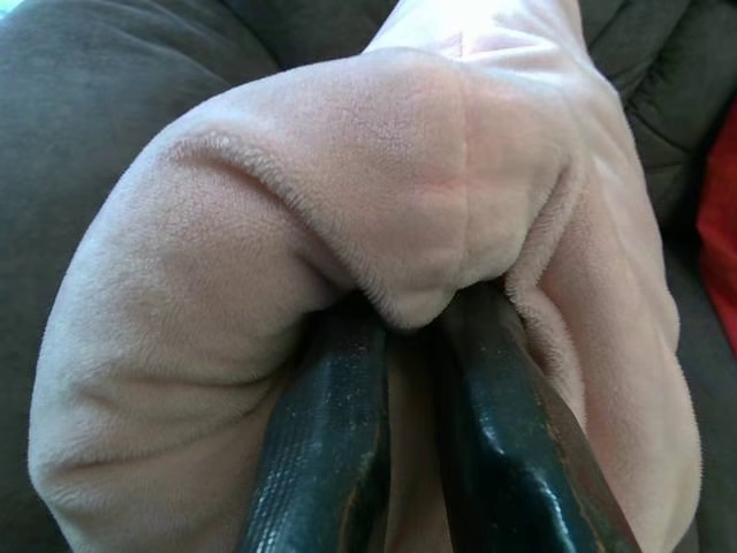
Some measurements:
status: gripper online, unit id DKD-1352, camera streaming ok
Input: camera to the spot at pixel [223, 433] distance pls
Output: 3.1 inches
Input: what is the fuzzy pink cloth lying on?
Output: it's lying on a dark grey cushioned surface that looks like a couch.
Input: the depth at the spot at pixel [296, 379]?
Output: 2.6 inches
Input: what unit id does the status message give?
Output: DKD-1352
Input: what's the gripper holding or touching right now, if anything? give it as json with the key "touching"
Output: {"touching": "soft pink fabric"}
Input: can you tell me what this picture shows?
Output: two dark gripper fingers are pressed into a bunched-up, fuzzy pink cloth on a dark grey cushioned surface, with a bit of red at the right edge.
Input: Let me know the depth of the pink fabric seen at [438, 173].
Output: 2.7 inches
